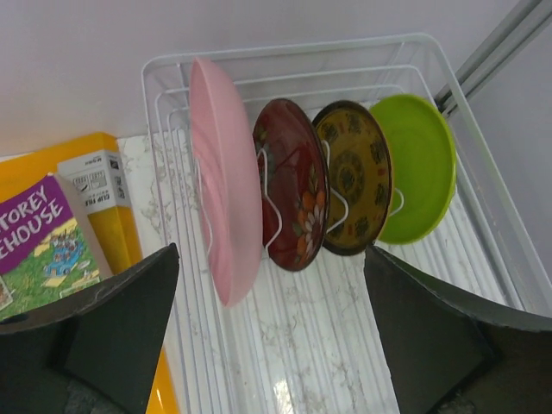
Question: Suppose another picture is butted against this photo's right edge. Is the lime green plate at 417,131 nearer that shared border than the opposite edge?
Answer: yes

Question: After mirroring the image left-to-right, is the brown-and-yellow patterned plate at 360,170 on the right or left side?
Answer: left

